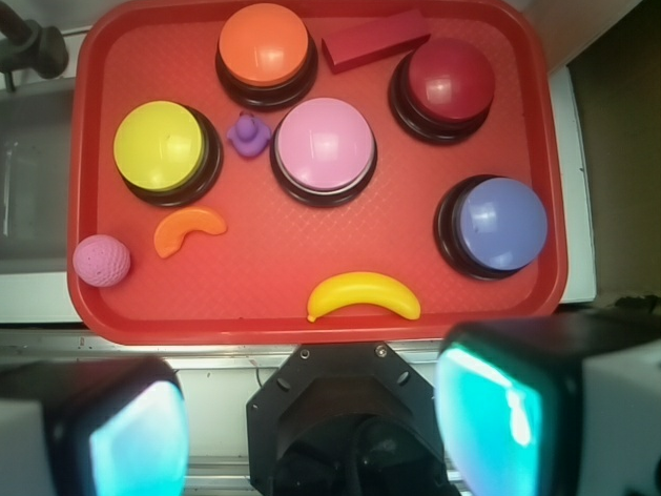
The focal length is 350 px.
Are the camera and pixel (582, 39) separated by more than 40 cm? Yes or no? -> no
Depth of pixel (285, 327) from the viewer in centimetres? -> Close to 27 cm.
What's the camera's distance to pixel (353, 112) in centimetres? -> Close to 26 cm.
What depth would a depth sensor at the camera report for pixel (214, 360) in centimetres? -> 28 cm or so.
